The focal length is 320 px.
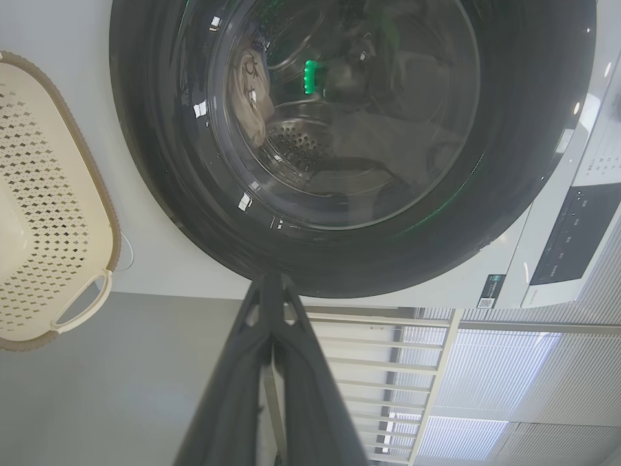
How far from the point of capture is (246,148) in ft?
1.367

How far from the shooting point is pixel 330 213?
43.5 centimetres

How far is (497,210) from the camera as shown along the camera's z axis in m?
0.353

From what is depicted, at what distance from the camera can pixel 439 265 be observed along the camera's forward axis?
389 millimetres

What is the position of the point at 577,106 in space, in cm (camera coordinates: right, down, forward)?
(24.1, -11.5, 29.3)

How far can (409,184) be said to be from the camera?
0.396m

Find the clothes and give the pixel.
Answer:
[248, 98]

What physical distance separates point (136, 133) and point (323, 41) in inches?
9.34

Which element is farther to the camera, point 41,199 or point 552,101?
point 41,199

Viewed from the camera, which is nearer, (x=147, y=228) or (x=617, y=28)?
(x=617, y=28)

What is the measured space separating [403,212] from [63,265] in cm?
47.6

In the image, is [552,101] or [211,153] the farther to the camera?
[211,153]

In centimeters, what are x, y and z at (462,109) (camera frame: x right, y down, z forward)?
(16.2, -13.2, 34.5)

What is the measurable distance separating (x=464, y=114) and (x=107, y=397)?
2.566 feet

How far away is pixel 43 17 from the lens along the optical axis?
1.029 ft

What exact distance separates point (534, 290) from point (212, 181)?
44.7cm

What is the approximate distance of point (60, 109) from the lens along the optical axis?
0.340 m

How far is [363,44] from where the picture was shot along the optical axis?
1.153 ft
